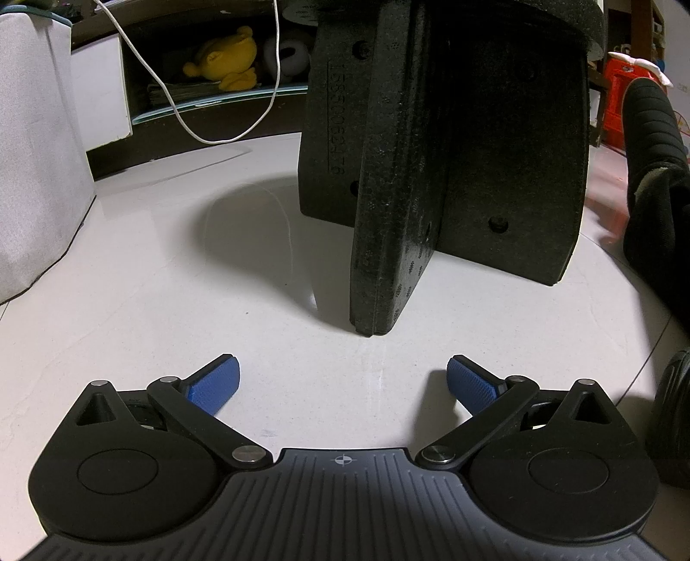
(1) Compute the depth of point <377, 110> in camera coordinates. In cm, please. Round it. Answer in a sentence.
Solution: The depth is 12 cm.
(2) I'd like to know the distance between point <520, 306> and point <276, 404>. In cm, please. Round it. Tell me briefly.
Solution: Just about 17 cm.
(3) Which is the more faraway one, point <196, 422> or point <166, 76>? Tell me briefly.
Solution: point <166, 76>
